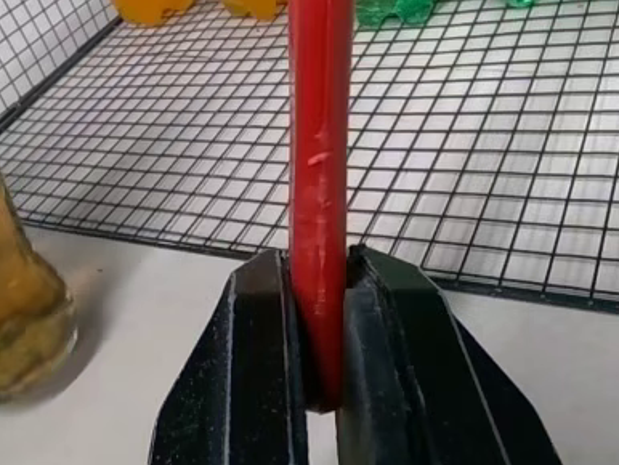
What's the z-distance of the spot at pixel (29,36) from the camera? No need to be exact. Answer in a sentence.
From where the picture was taken, the spot at pixel (29,36) is about 0.46 m away.
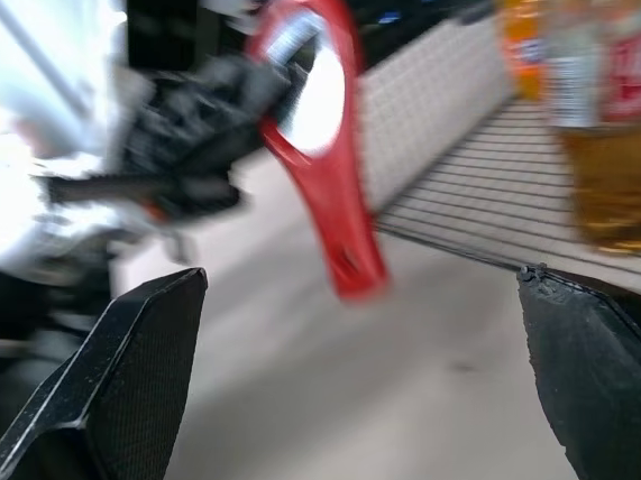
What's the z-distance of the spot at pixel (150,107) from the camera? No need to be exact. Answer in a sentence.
From where the picture was taken, the spot at pixel (150,107) is about 0.18 m away.
